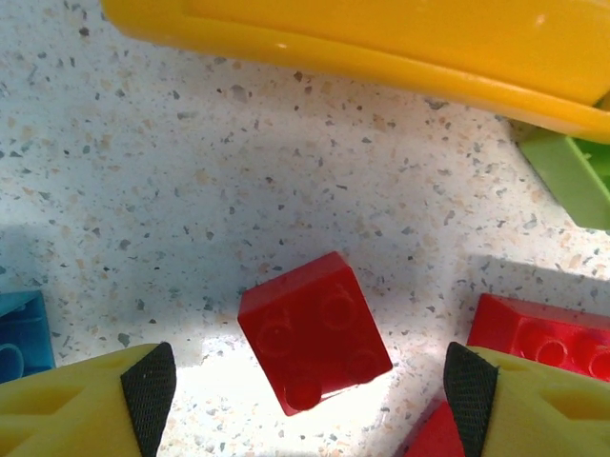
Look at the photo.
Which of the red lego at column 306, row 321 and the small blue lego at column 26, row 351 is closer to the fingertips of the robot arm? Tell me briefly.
The red lego is the nearer one.
